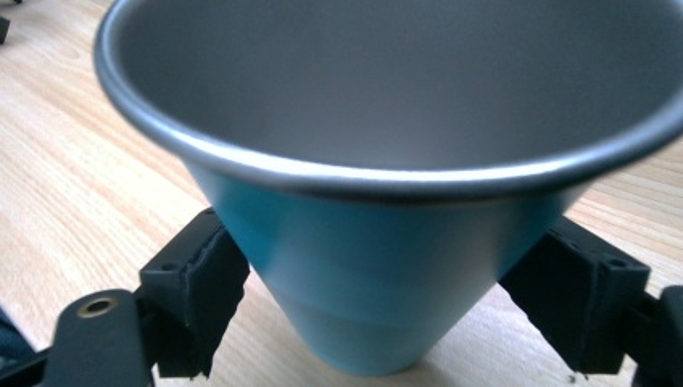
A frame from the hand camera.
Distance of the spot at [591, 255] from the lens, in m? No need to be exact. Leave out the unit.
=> 0.07
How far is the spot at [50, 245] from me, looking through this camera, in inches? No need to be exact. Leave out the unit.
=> 6
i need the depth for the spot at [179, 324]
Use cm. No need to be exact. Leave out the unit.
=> 7
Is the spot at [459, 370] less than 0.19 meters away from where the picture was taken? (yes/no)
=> yes
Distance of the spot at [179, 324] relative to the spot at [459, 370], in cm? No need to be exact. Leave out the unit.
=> 10
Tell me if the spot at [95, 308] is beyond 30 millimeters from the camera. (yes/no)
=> yes
